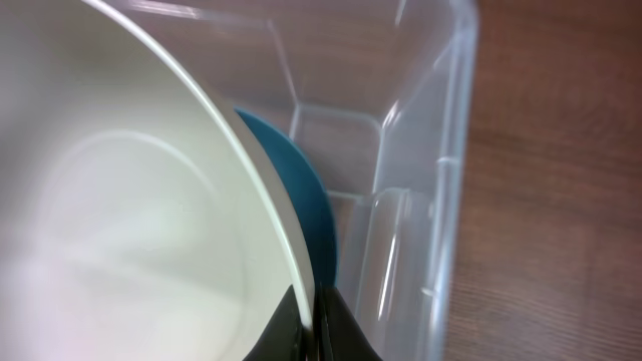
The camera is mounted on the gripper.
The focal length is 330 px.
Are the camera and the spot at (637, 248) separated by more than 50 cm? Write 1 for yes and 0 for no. 0
